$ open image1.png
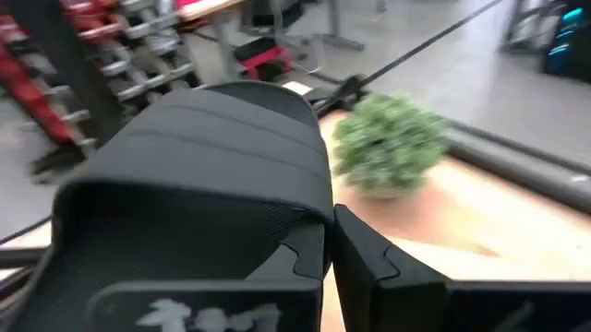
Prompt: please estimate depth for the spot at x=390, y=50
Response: 266.3 cm

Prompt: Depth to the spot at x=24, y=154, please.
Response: 235.2 cm

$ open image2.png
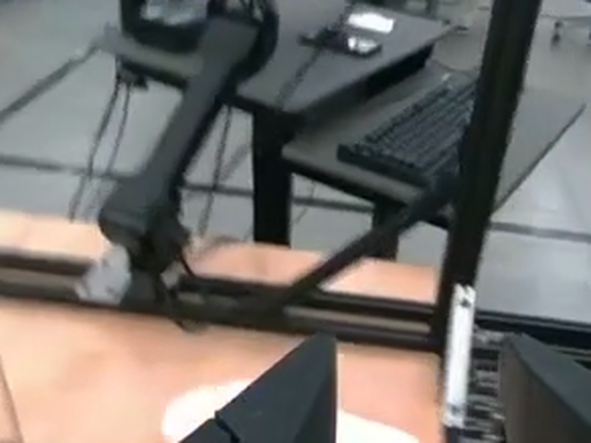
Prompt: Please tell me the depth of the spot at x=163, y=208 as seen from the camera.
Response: 74.9 cm

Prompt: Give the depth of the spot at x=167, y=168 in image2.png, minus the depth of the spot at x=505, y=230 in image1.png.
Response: 39.2 cm

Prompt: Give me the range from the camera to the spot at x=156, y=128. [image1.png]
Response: 11.0 cm

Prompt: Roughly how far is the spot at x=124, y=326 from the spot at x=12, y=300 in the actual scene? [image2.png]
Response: 14.4 cm

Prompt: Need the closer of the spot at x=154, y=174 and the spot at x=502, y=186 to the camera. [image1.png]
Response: the spot at x=154, y=174

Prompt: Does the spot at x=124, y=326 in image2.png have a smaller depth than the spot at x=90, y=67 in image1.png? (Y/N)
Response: N

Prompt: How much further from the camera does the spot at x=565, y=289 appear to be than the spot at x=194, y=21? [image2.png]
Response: 109.9 cm

